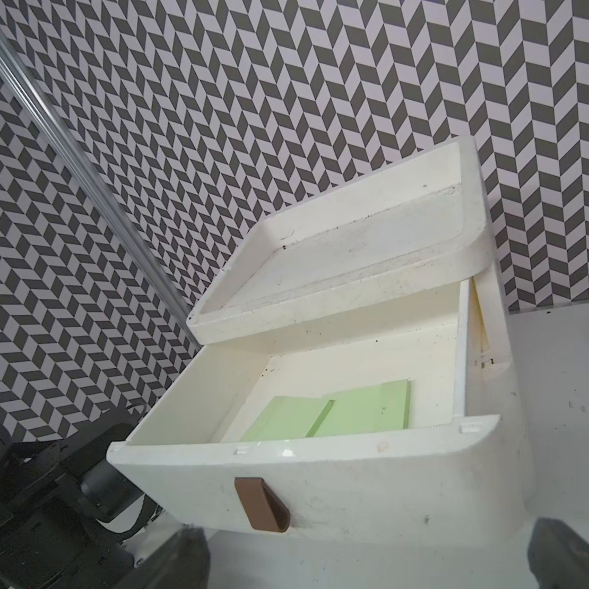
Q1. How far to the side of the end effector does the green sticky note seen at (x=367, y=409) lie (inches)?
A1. 0.6 inches right

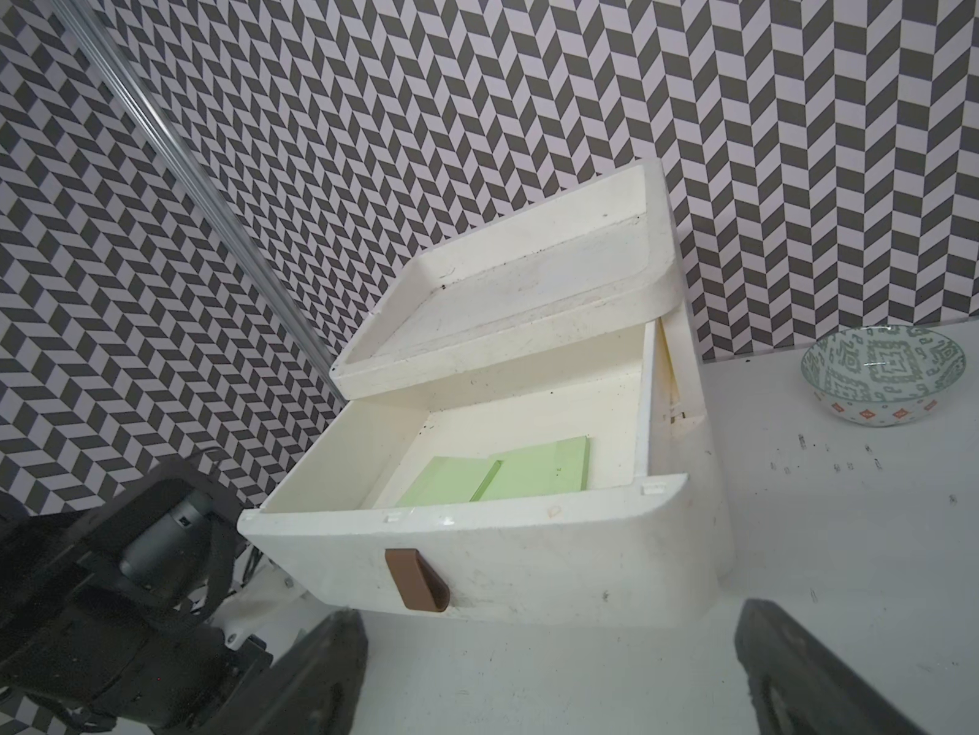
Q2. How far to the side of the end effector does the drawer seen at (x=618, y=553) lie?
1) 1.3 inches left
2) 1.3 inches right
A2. 2

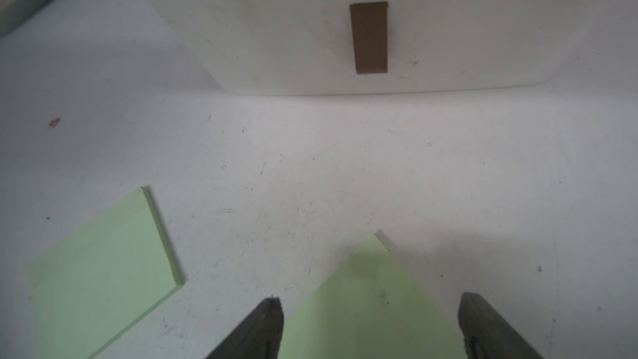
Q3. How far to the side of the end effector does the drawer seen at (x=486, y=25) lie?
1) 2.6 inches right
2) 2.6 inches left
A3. 1

